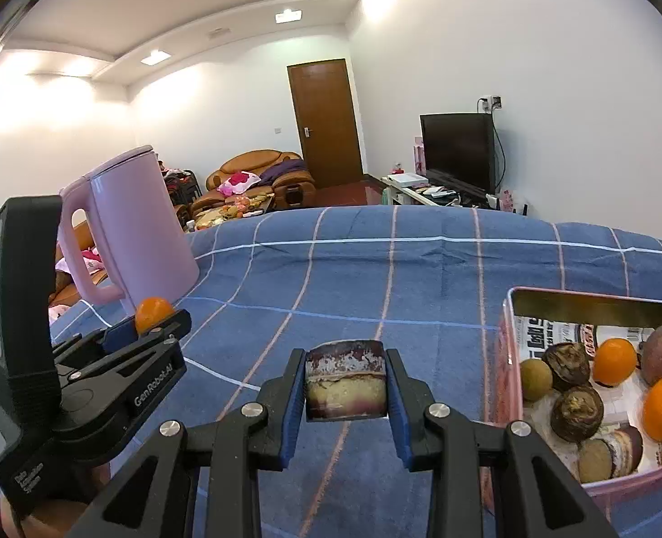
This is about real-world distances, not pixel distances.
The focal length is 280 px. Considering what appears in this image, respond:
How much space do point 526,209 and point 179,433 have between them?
1383 mm

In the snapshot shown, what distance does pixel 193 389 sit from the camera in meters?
0.198

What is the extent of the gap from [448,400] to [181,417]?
0.198 m

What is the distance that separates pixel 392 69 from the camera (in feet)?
7.473

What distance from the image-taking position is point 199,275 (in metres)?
0.396

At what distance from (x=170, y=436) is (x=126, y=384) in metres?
0.043

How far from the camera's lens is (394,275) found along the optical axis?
0.268m

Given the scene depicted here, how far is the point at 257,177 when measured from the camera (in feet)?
10.846

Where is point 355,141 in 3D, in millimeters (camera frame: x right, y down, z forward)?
(363, -2007, 4044)

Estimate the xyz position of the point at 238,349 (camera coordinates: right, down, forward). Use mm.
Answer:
(-85, 72, 237)

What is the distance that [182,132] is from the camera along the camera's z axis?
137.17 inches

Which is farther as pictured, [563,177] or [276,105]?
[276,105]

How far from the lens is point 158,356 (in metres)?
0.105

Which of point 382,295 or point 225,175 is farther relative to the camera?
point 225,175

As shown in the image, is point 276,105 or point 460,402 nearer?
point 460,402

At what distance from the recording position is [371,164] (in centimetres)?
395.4

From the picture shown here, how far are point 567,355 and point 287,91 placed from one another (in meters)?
4.439

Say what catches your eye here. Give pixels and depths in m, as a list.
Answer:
- sugarcane chunk (346, 379): 0.093 m
